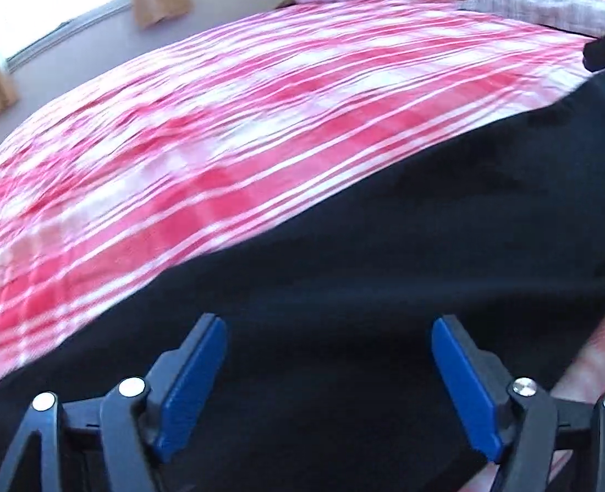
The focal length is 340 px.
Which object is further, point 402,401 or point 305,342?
point 305,342

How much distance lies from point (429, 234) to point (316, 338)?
0.261ft

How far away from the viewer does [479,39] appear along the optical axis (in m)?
0.48

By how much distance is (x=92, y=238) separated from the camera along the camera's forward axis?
0.23 m

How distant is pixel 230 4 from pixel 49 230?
2.23 metres

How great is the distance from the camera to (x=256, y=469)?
0.11 m

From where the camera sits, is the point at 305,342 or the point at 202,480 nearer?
the point at 202,480

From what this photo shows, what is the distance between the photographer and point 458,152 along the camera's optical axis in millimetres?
198

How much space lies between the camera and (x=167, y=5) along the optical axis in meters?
1.55

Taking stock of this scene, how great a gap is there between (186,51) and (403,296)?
1017 mm

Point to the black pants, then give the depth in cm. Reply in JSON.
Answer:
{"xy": [392, 251], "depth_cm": 16.3}

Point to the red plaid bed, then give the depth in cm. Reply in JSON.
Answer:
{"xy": [226, 118], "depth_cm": 35.1}

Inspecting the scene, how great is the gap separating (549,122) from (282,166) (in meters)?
0.23

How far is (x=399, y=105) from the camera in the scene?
297 millimetres

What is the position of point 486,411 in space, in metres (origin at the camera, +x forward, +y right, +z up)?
(0.063, 0.042, -0.039)

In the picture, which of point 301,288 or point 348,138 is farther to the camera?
point 348,138

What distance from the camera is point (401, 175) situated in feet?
0.63

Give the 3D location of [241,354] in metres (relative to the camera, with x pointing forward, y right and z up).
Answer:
(0.141, -0.027, -0.047)

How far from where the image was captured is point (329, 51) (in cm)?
48.9
